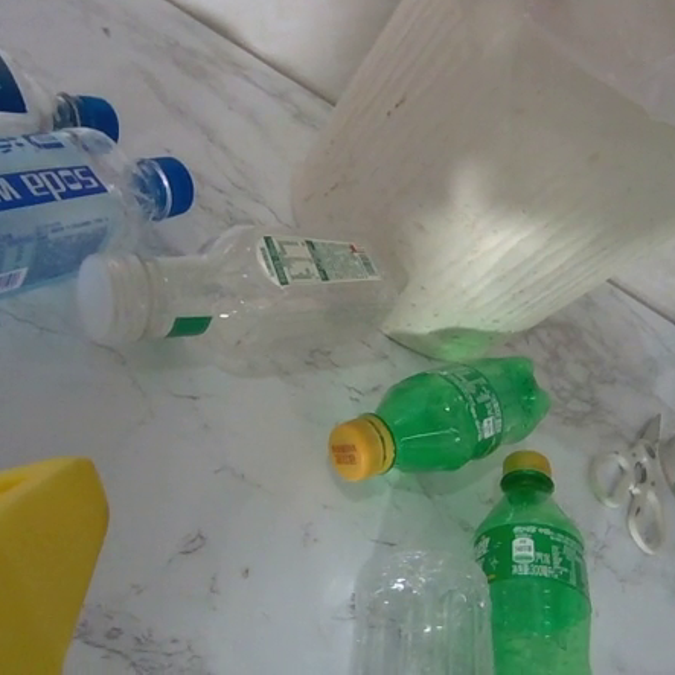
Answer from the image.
Operator: If the photo were flipped vertically, which side would the green bottle at (445, 416) be on, left or right?
Robot: right
Operator: To push the white-capped bottle at (265, 290) toward the green bottle at (445, 416), which side of the white-capped bottle at (265, 290) does my hand go on, left or right, from the camera's view?
Robot: left
Operator: If the blue-capped bottle at (11, 211) and the white-capped bottle at (265, 290) were swept leftward together in the camera's view, which of the white-capped bottle at (265, 290) or the blue-capped bottle at (11, 211) would be at the back, liable to be bumped from behind?
Robot: the white-capped bottle
